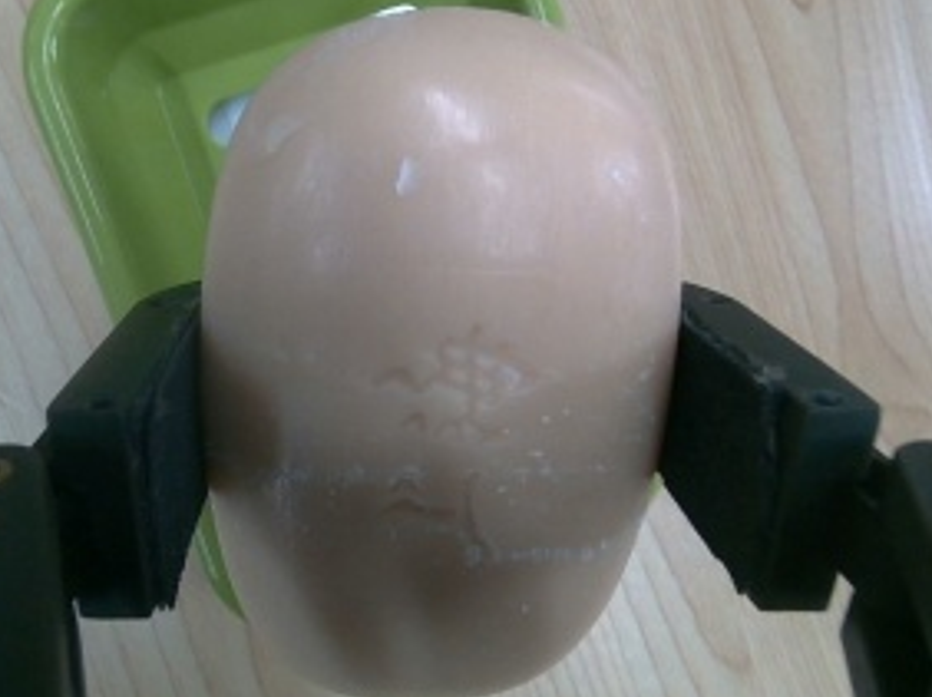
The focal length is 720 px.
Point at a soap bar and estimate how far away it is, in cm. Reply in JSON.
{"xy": [444, 285], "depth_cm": 7.3}
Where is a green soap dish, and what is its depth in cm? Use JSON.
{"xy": [183, 4], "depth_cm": 13.9}
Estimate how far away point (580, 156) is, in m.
0.074
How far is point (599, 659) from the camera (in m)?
0.175
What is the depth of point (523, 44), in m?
0.077
